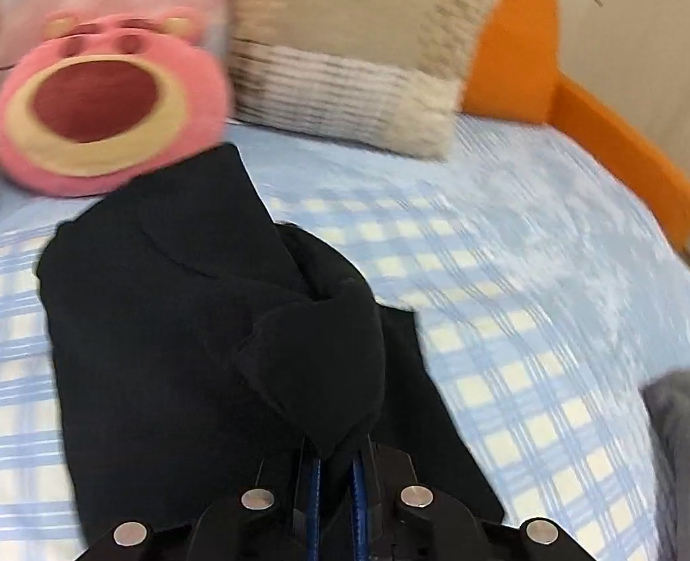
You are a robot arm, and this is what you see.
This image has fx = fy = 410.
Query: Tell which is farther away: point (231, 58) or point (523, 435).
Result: point (231, 58)
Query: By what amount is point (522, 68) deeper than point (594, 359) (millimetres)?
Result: 355 mm
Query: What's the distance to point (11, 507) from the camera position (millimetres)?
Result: 187 mm
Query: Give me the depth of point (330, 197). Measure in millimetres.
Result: 516 mm
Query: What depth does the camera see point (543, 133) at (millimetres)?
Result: 830 mm
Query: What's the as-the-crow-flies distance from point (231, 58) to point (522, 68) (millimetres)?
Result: 601 mm
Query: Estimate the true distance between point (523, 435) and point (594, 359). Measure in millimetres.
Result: 150 mm
